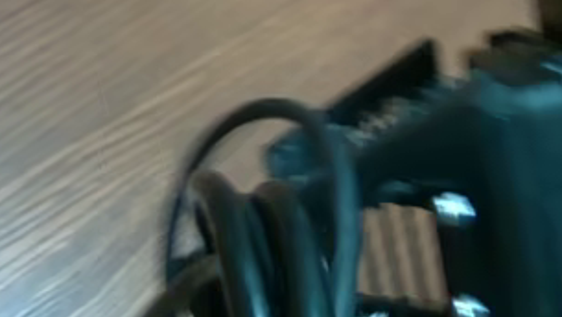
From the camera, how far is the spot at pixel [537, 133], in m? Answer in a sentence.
The spot at pixel [537, 133] has a depth from the camera of 0.101 metres.
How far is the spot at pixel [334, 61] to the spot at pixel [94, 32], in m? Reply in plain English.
Straight-line distance, the spot at pixel [334, 61] to the spot at pixel [94, 32]: 0.208 metres.
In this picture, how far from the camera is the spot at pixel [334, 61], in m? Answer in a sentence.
The spot at pixel [334, 61] sits 0.555 metres from the camera.
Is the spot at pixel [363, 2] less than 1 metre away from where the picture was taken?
yep
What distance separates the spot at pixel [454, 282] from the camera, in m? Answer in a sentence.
Judging by eye, the spot at pixel [454, 282] is 0.114 metres from the camera.
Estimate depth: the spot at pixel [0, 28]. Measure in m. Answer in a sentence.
The spot at pixel [0, 28] is at a depth of 0.457 metres.
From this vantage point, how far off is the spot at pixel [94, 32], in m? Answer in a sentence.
From the lens, the spot at pixel [94, 32] is about 0.484 metres away.
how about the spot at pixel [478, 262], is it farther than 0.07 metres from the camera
yep
